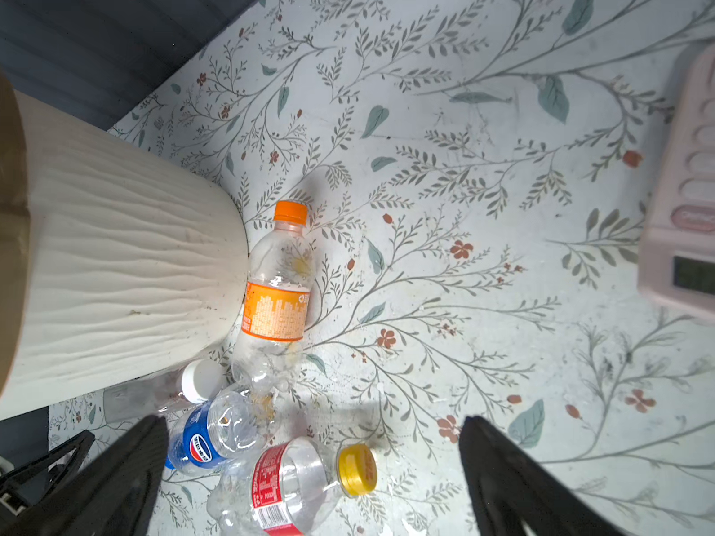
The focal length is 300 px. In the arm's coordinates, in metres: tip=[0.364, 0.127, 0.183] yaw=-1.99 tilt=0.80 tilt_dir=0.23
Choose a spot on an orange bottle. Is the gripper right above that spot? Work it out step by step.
Orange bottle: at (276, 300)
Going straight down, the gripper lands at: (426, 355)
Offset right in the picture ≈ -0.107 m
Offset up in the picture ≈ 0.041 m
Picture right, in the arm's axes = (cos(yaw), sin(yaw)) = (cos(-1.99), sin(-1.99)) = (-0.407, -0.913)
Picture up, in the arm's axes = (-sin(yaw), cos(yaw)) = (0.913, -0.407)
Move = offset right * picture right + offset up * picture up = -0.107 * (-0.407, -0.913) + 0.041 * (0.913, -0.407) = (0.081, 0.081) m
New position = tip + move = (0.364, 0.127) + (0.081, 0.081) = (0.445, 0.208) m
Distance to move = sqrt(0.081^2 + 0.081^2) = 0.115 m
Lined up (within 0.02 m)? 0.115 >= 0.02, so no
